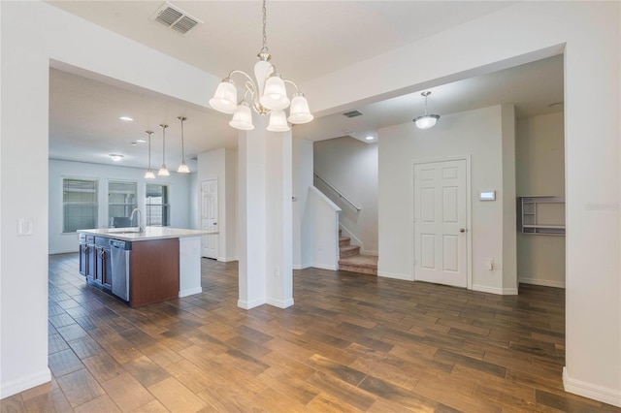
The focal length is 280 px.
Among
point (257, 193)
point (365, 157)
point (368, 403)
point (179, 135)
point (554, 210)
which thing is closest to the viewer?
point (368, 403)

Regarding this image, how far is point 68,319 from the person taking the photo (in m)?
3.32

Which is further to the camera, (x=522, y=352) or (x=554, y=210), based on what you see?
(x=554, y=210)

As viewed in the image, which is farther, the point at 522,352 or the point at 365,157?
the point at 365,157

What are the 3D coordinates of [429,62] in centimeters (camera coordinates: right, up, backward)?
(109, 132, -261)

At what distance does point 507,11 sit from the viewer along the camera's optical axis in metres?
2.23

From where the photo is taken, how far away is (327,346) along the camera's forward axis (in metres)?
2.62

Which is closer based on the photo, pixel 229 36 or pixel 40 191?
pixel 40 191

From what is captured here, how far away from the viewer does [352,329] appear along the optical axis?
9.85ft

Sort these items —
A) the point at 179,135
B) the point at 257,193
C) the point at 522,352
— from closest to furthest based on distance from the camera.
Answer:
the point at 522,352 → the point at 257,193 → the point at 179,135

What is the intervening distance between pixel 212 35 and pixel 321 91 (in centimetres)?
132

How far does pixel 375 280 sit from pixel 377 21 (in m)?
3.94

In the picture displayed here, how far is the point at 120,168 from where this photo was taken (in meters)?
9.38

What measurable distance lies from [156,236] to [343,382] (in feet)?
10.2

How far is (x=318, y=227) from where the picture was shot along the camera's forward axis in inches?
243

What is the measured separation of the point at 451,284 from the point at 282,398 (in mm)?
3672

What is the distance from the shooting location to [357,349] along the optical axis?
257 cm

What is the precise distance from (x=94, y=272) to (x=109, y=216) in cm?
554

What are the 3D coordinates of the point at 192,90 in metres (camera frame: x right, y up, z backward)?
(-1.28, 1.26, -3.08)

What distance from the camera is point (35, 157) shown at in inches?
80.7

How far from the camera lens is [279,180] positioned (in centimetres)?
375

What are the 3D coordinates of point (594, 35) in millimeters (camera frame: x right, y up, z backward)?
(1942, 1172, -1946)

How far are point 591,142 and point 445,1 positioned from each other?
1.45m
